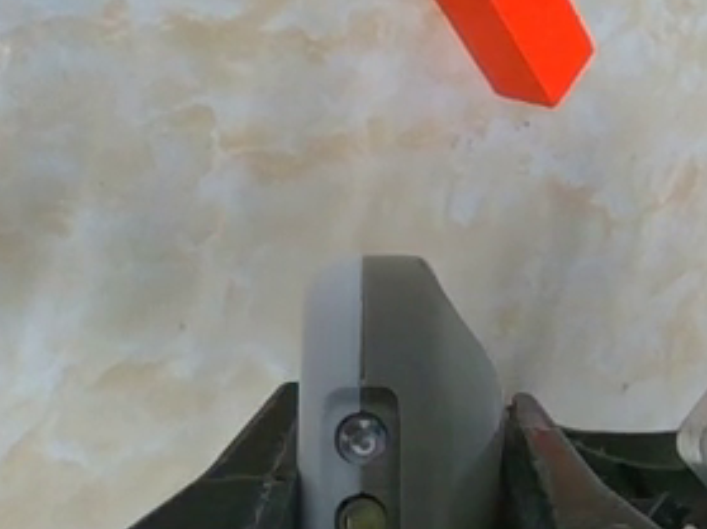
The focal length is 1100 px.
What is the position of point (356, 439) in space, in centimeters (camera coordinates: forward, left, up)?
(10.7, 0.0, -1.7)

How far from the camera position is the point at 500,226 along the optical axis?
38.1 centimetres

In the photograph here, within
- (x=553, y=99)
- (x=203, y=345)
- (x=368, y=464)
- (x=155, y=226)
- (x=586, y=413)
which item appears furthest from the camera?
(x=586, y=413)

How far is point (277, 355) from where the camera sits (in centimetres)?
33.0

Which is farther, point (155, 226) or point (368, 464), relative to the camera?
point (155, 226)

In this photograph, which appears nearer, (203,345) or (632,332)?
(203,345)

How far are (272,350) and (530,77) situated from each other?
4.51 inches

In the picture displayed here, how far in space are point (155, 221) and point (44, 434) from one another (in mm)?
62

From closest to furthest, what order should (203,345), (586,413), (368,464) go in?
(368,464) → (203,345) → (586,413)

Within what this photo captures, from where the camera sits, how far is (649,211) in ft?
1.447

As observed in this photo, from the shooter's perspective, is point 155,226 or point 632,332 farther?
point 632,332

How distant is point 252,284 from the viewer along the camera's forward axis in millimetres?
316

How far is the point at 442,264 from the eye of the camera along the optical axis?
0.367m

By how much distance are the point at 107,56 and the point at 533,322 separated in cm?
20.5

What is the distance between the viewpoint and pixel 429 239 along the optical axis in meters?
0.359

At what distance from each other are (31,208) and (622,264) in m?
0.255

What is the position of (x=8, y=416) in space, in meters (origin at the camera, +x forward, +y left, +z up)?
(0.276, 0.086, -0.038)

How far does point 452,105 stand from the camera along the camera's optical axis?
1.144 feet

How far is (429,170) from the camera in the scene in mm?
350

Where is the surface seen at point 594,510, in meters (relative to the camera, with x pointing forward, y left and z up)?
(0.099, -0.022, -0.022)

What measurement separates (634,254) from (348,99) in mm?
176

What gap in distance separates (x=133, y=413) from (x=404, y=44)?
133mm

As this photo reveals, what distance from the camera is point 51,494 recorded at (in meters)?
0.291
